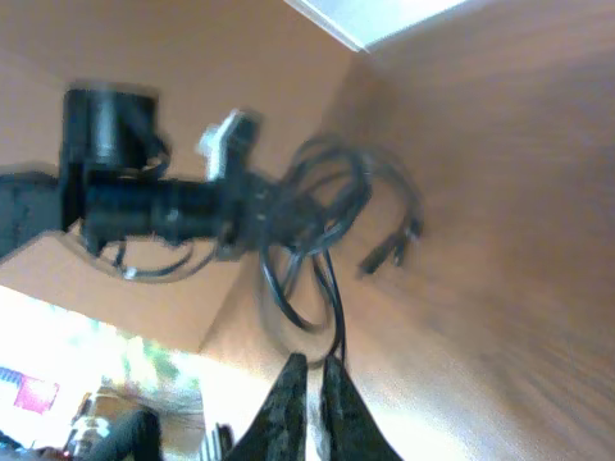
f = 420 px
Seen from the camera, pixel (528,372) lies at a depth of 276 millimeters.
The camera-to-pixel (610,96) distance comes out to 320 millimeters.
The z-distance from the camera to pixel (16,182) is 310 millimeters.
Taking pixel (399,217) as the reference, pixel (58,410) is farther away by 1860 millimeters.
